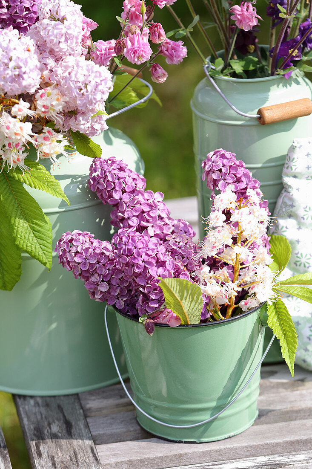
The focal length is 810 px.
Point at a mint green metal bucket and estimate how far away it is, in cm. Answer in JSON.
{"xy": [195, 376], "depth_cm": 75.3}
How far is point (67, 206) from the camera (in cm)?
80.8
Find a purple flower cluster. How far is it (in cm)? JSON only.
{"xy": [130, 244], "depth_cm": 71.9}
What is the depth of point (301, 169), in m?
0.840
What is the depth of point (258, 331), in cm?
77.4
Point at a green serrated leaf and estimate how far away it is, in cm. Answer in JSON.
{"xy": [283, 331], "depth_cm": 75.1}
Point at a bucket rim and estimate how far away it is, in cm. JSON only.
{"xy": [199, 325], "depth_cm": 72.6}
